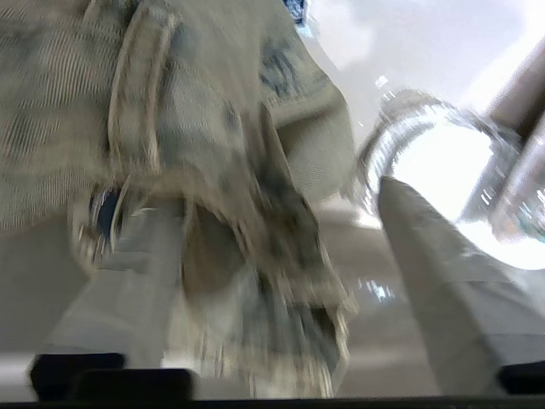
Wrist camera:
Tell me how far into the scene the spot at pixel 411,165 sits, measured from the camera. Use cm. 34.1 centimeters
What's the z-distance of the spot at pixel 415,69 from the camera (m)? 0.323 meters
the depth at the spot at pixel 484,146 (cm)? 34.6 centimeters
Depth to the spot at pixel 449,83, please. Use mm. 338 millimeters
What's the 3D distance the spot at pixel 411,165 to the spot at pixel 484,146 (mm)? 69 millimeters
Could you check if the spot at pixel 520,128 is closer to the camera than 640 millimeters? yes
